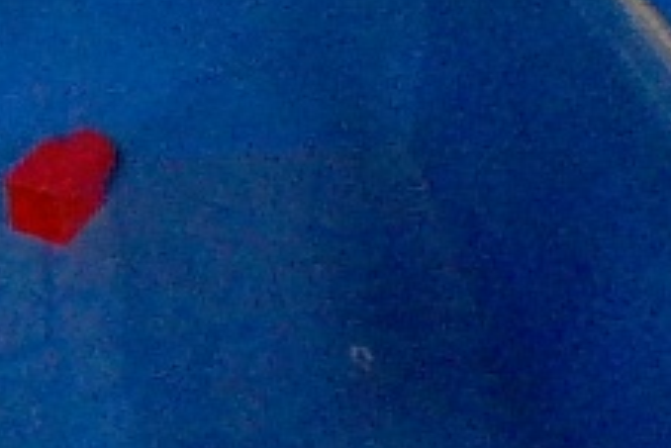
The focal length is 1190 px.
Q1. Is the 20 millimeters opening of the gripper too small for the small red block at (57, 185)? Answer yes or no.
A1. Yes

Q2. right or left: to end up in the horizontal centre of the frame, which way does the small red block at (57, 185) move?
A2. Right

